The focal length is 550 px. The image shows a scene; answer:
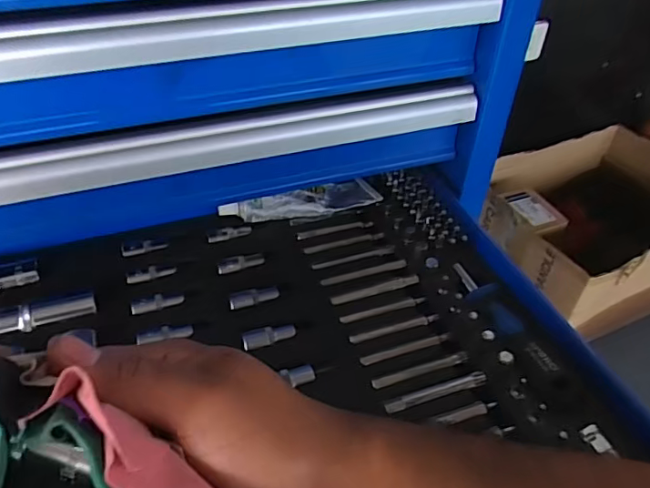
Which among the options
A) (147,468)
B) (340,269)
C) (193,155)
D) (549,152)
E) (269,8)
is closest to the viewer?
(147,468)

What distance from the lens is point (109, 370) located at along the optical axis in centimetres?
19.7

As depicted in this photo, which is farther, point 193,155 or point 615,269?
point 615,269

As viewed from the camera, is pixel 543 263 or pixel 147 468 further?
pixel 543 263

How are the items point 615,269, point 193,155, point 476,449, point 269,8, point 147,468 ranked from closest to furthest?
1. point 147,468
2. point 476,449
3. point 269,8
4. point 193,155
5. point 615,269

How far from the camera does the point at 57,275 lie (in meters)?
0.421

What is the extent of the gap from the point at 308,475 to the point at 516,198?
3.265ft

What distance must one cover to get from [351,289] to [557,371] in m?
0.154

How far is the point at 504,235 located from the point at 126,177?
826 millimetres

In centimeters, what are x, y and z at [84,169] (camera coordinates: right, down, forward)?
(-15.9, -4.9, 36.2)

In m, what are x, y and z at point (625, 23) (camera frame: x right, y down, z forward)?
(0.598, -0.439, 1.089)

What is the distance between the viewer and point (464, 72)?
43.4 cm

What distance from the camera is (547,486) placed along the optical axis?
0.207m

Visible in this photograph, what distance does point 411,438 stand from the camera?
0.722 feet

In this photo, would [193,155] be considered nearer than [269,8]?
No

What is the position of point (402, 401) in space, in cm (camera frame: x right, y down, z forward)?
(5.0, 10.1, 34.9)

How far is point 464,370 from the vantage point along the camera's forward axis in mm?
369

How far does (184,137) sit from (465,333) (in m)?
0.244

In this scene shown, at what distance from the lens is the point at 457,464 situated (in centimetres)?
21.1

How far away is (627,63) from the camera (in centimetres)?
122.4

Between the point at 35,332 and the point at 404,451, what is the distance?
291 mm

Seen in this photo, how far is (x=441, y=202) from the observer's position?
0.474 meters

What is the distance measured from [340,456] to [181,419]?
0.200 ft
